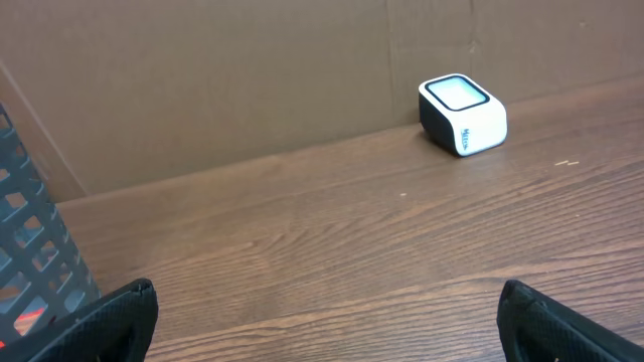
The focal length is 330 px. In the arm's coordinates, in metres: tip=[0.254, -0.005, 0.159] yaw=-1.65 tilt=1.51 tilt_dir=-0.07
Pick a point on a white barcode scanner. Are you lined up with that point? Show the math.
White barcode scanner: at (464, 119)
Spot straight below the gripper: below the picture
Gap right in the picture ~ 0.181 m
Gap up in the picture ~ 0.373 m
Picture right, in the arm's axes = (cos(yaw), sin(yaw)) = (cos(-1.65), sin(-1.65)) = (-0.079, -0.997)
Picture up, in the arm's axes = (-sin(yaw), cos(yaw)) = (0.997, -0.079)
Move = gap right * picture right + gap up * picture up = 0.181 * (-0.079, -0.997) + 0.373 * (0.997, -0.079) = (0.358, -0.210) m
Goal = tip + move = (0.254, -0.005) + (0.358, -0.210) = (0.612, -0.215) m
Length of the move = sqrt(0.358**2 + (-0.210)**2) = 0.415 m
Lined up (within 0.02 m)? 0.415 >= 0.02, so no
